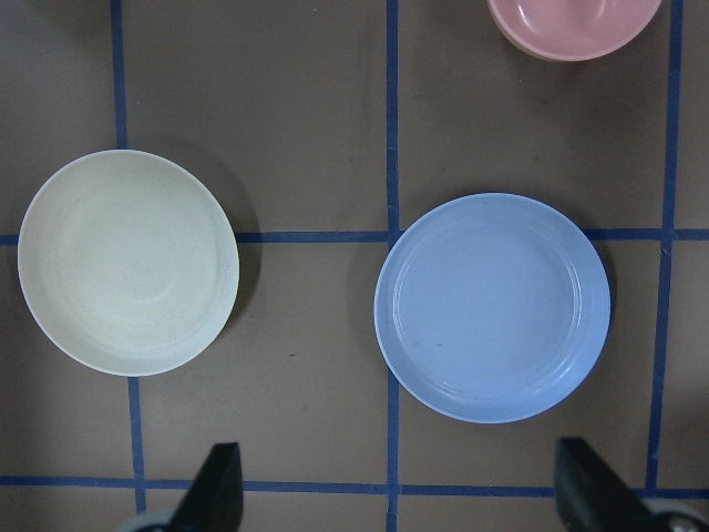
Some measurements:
Would a 200mm advance of the TCP along its approach vector fall short of the pink plate at (557, 30)? Reply YES or NO.
YES
which direction should the robot hand go, and how much, to face the pink plate at (557, 30) straight on
Give it in millimetres.
155mm right, 224mm up
